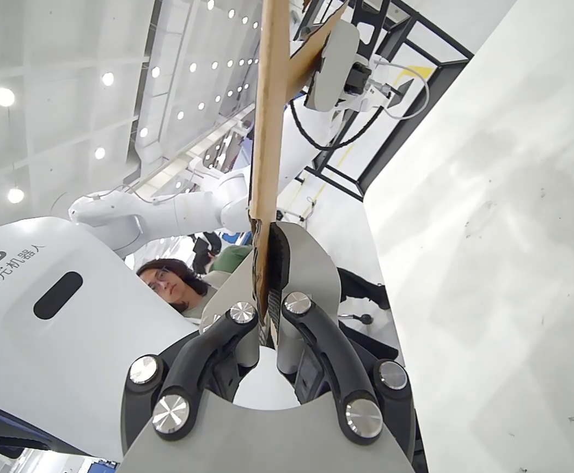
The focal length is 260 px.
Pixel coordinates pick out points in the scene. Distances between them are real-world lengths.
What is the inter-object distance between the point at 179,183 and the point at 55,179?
2.013m

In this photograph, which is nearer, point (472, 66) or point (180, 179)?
point (472, 66)

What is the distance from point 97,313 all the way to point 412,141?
0.686 m

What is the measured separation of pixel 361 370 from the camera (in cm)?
6.8

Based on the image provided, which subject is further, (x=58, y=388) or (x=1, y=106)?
(x=1, y=106)

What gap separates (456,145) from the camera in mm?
448

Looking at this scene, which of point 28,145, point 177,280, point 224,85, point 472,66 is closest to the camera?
point 472,66

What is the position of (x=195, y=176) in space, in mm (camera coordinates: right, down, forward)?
(-1879, -1186, 5213)

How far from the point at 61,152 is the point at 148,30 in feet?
6.797

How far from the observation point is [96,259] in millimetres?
355

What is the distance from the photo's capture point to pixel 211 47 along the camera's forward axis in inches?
183.05

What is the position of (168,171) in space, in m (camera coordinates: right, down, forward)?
(-2.332, -1.254, 5.011)

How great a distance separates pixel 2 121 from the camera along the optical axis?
2406mm

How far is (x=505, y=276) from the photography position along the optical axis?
27.1cm

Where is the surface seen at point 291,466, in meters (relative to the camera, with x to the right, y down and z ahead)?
(0.001, 0.046, 0.051)

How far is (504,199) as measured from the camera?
0.314 metres

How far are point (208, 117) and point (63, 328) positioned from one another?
612.4cm

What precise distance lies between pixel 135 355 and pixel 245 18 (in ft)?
21.315

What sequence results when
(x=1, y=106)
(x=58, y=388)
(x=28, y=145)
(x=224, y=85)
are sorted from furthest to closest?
(x=224, y=85)
(x=28, y=145)
(x=1, y=106)
(x=58, y=388)

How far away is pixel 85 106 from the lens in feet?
10.526

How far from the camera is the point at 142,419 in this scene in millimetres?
61

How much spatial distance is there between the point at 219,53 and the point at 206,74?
0.471 meters

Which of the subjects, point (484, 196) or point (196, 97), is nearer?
point (484, 196)
